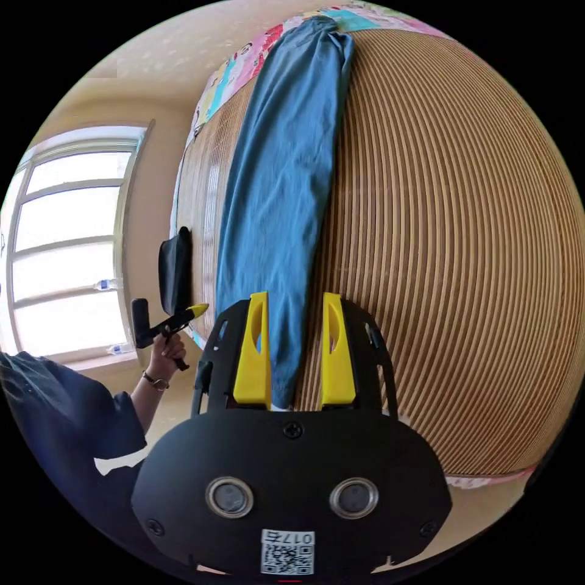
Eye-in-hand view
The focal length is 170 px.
Is point (x=308, y=324) further back in the scene than point (x=339, y=226)? Reply YES or NO.
=> YES.
What is the direct line distance between point (x=307, y=331) and point (x=294, y=368)?
=> 5.7 centimetres.
Please compute the straight-line distance between point (x=339, y=226) and point (x=319, y=285).
=> 6.8 centimetres.
Point (x=308, y=324) from point (x=311, y=359), distance?
=> 4.6 centimetres.
